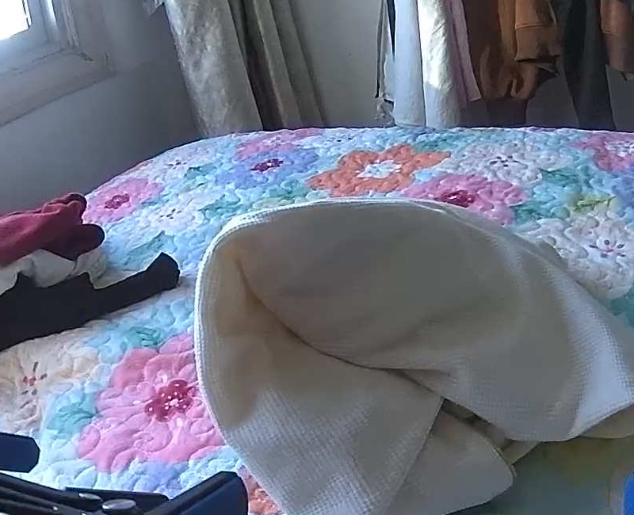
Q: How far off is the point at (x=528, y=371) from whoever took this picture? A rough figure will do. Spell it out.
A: Three hundred one millimetres.
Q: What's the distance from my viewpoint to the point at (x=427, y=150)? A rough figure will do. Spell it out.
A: Eight hundred forty-four millimetres.
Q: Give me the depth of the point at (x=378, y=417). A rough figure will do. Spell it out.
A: Two hundred ninety-one millimetres.
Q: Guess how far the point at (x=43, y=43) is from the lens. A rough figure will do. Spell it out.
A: One thousand three hundred twenty-two millimetres.
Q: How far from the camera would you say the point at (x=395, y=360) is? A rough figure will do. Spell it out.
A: Three hundred eighteen millimetres.
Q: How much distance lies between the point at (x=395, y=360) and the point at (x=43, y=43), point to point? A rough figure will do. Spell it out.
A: One thousand three hundred ninety-five millimetres.
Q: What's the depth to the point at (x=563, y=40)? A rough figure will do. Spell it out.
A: One thousand four millimetres.
